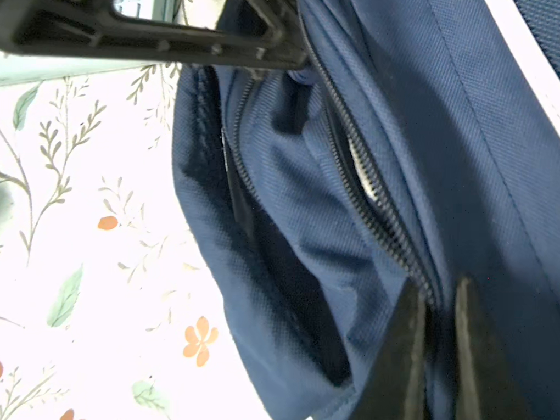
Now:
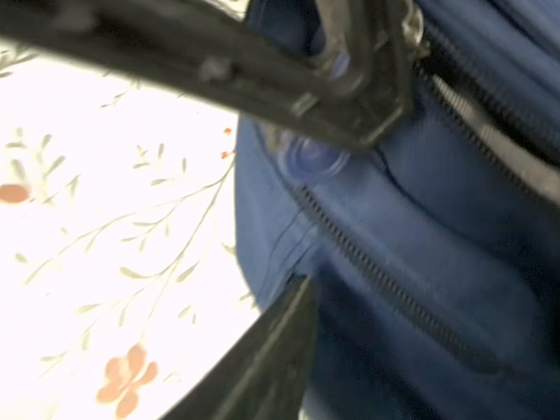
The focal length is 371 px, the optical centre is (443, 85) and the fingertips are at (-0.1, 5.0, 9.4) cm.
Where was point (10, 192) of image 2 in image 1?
[107, 222]
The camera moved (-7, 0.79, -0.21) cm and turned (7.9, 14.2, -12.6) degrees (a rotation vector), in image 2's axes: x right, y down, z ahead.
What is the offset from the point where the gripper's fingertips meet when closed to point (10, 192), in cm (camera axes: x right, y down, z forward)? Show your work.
Match in image 1: (107, 222)
Lens distortion: small
With the camera's turn undone = (107, 222) rotated by (-7.9, -14.2, 12.6) degrees = (-191, 221)
Parallax in x = -191 - 10 = -201 px
Pixels from centre = -191 - 443 = -634 px
Depth = (focal length · move right - pixels from centre · move ahead) / parallax = (371 · (-7) - (-634) · (-0.21)) / (-201) = (-2597 - 133.14) / (-201) = -2730.14 / (-201) = 13.6 cm
Right of the camera ≈ -15.9 cm
Down from the camera ≈ 3.7 cm
From the fingertips = (right, down, depth) - fingertips = (-15.9, 3.7, 13.6) - (-0.1, 5.0, 9.4) = (-15.8, -1.3, 4.2) cm
Is that point where the fingertips would close? no
